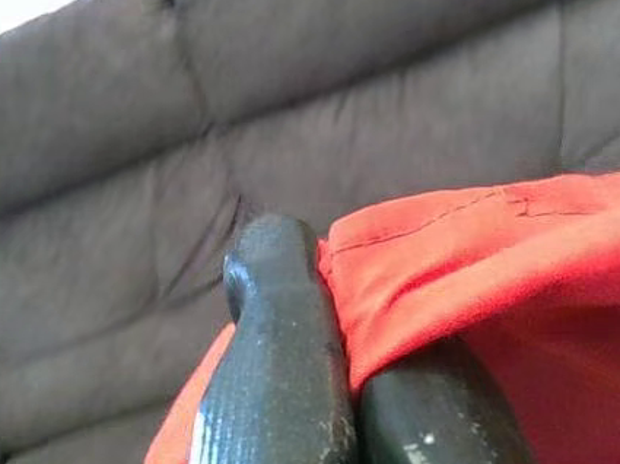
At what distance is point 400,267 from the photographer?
72mm

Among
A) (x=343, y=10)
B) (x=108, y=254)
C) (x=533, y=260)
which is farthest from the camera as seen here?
(x=108, y=254)

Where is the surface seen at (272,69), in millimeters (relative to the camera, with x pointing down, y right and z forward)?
(-188, -44, 685)

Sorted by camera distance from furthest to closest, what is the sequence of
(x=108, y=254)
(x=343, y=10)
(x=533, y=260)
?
1. (x=108, y=254)
2. (x=343, y=10)
3. (x=533, y=260)

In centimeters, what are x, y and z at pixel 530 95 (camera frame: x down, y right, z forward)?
(-15.2, 24.4, 66.7)

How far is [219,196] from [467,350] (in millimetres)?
696

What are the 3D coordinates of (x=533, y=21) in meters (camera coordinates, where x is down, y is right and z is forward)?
(-0.234, 0.247, 0.664)

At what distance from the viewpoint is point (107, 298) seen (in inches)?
29.67

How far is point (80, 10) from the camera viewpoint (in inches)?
26.84

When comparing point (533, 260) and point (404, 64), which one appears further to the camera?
point (404, 64)

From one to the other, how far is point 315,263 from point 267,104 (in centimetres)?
65.9

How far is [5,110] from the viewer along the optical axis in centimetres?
69.0

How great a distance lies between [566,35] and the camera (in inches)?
25.95

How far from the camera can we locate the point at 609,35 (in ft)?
2.14

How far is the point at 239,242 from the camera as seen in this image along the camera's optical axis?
8.5cm

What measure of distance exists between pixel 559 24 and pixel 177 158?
0.47 metres

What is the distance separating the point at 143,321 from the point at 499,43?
0.55 meters

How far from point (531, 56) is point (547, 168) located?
12.7 centimetres

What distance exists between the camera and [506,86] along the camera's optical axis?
66.9 cm

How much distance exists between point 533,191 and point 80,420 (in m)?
0.82

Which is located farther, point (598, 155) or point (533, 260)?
point (598, 155)

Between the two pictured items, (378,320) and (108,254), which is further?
(108,254)

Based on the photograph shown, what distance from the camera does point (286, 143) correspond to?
2.362 feet
